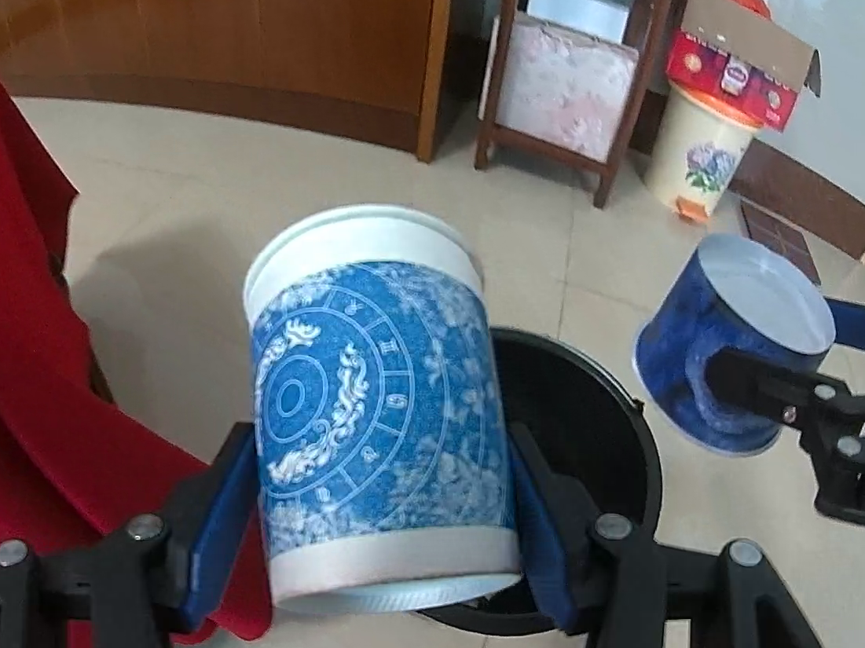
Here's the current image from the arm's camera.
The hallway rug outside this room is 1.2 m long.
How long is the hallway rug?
The hallway rug is 1.2 m long.
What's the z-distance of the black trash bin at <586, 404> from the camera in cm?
Close to 38.0 centimetres.
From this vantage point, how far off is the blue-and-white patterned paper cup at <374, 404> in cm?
Close to 8.4 centimetres.
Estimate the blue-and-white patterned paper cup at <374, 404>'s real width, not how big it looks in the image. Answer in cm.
That'd be about 5.2 centimetres.
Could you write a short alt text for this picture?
A gripper holds a blue and white patterned cup above a black bin on a tiled floor, with another blue cup held at the right.
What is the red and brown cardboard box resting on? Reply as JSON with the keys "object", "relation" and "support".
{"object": "cardboard box", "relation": "on", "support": "white bin with a flower print"}
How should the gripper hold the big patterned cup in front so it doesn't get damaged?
Squeeze it gently and evenly from both sides, since too much force could crush it.
